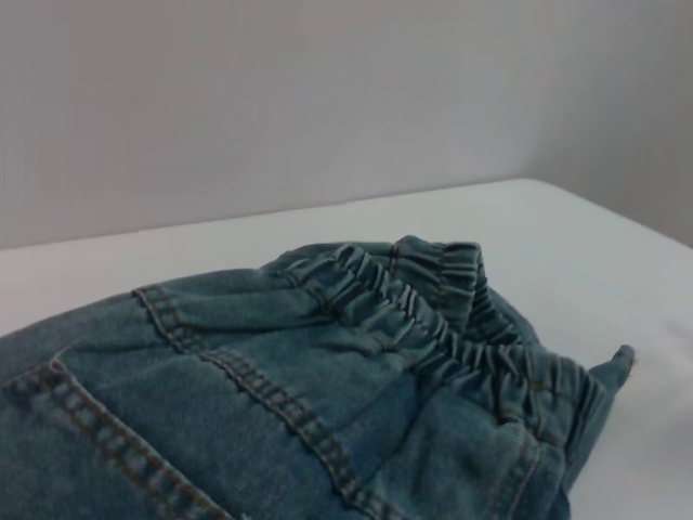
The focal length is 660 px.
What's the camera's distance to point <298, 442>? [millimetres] Maybe 216 millimetres.
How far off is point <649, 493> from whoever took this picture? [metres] Estimated at 0.280 metres.
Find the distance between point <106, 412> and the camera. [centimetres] The camera is 21.1 centimetres from point <106, 412>.
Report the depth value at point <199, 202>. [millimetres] 444 millimetres from the camera.
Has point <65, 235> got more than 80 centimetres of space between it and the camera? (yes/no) No.
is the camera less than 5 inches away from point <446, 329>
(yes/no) No.
